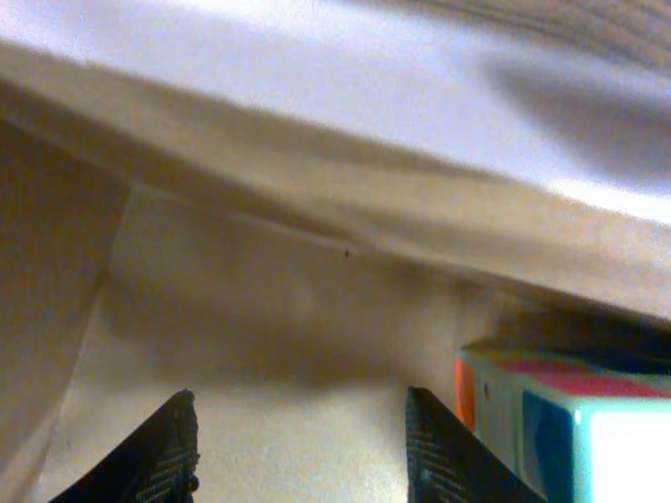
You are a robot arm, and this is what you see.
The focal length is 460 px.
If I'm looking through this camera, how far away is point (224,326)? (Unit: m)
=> Somewhere near 0.123 m.
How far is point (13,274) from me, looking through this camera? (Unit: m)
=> Depth: 0.123 m.
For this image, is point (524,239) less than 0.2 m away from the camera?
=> Yes
